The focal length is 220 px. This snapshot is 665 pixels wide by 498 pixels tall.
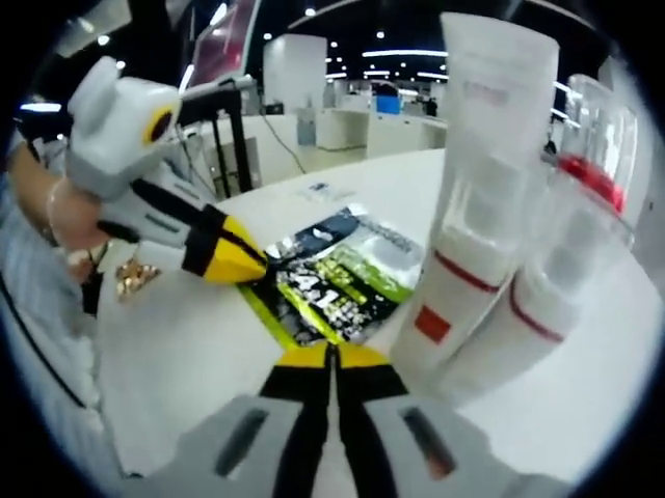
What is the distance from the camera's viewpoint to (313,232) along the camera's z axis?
20.8cm

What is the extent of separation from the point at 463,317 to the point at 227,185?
1.57 m

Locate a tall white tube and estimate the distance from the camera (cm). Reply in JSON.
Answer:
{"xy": [473, 208], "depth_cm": 5.2}

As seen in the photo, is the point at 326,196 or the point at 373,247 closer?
the point at 373,247

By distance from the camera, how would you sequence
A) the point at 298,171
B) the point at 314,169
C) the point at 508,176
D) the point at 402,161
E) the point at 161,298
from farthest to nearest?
1. the point at 314,169
2. the point at 298,171
3. the point at 402,161
4. the point at 161,298
5. the point at 508,176

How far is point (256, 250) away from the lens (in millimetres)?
163

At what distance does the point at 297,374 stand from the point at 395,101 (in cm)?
300.0

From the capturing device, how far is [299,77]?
2953mm

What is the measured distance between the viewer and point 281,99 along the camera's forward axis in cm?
308.2

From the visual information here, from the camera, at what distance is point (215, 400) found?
0.09m

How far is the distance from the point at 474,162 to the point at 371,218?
0.624 feet

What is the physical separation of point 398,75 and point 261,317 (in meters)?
5.95

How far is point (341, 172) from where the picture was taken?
0.36 metres

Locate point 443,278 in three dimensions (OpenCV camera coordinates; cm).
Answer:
(3.6, 1.0, 6.5)

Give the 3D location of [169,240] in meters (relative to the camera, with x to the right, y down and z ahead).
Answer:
(-0.099, -0.005, 0.104)

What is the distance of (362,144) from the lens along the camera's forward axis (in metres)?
3.42

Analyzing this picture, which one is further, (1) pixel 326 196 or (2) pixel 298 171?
(2) pixel 298 171

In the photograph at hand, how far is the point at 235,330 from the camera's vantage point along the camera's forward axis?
0.420 feet
